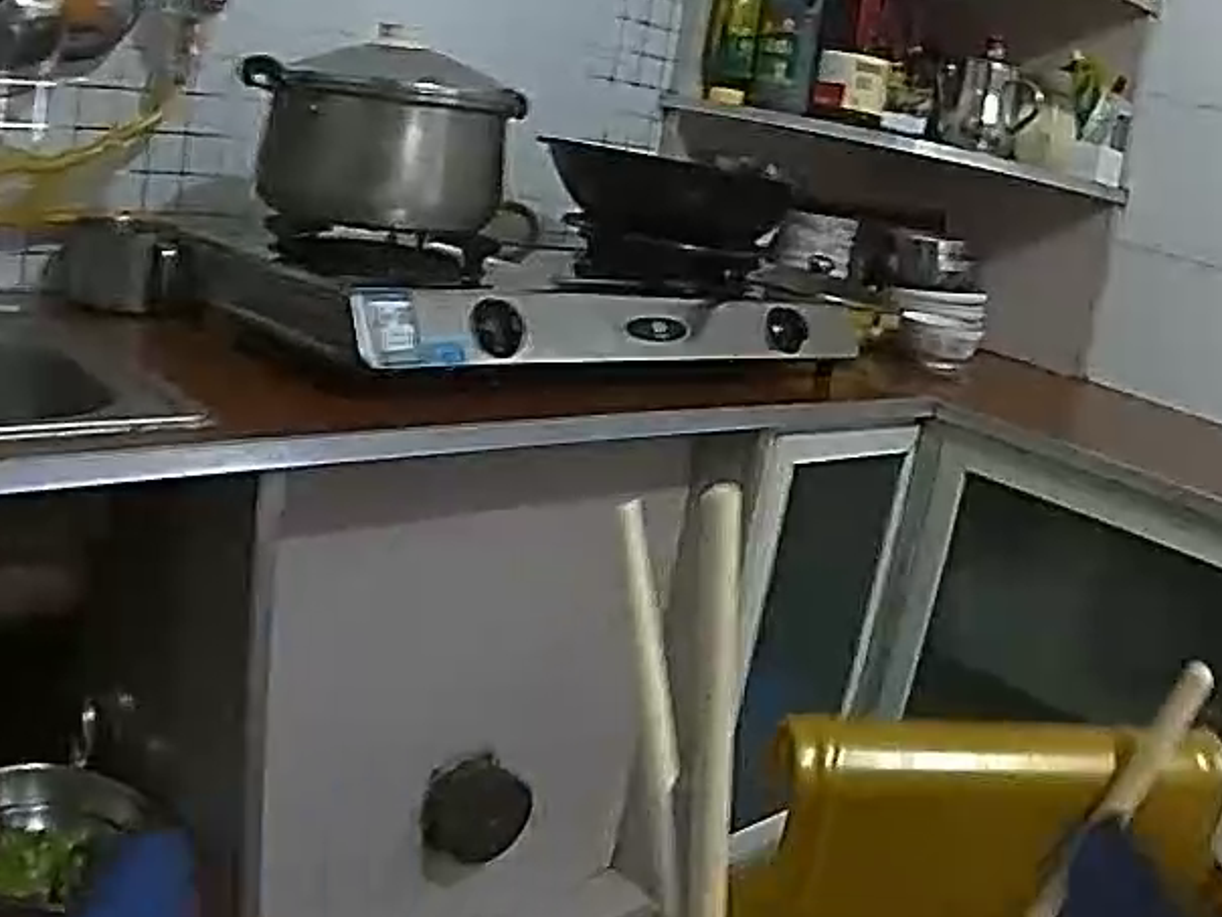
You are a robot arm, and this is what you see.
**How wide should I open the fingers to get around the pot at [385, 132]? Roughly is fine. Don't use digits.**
Twenty-three centimetres.

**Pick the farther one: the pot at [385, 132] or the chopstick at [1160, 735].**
The pot.

